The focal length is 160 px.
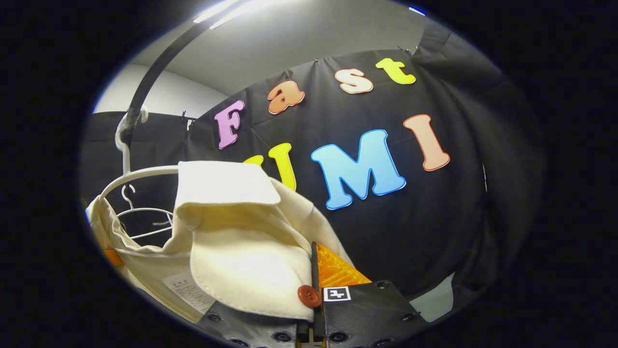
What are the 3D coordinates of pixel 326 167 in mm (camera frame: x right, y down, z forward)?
(65, -48, 642)

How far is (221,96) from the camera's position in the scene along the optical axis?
1.998m

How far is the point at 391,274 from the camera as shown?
562 millimetres

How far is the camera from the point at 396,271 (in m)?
0.560

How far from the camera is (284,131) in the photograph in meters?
0.715

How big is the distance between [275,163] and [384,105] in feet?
2.023

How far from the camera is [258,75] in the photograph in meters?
1.757

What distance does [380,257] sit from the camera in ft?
1.895

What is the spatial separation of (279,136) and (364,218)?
1.885ft

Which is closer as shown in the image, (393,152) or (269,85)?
(393,152)

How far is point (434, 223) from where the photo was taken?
52.7cm

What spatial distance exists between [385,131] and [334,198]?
0.399m

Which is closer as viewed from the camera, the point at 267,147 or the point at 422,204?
the point at 422,204

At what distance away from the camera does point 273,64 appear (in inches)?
60.87

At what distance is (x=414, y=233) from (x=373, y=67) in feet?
3.387

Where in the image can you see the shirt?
[241,261]

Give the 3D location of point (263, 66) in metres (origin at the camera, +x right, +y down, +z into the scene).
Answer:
(-0.674, -1.794, 1.581)
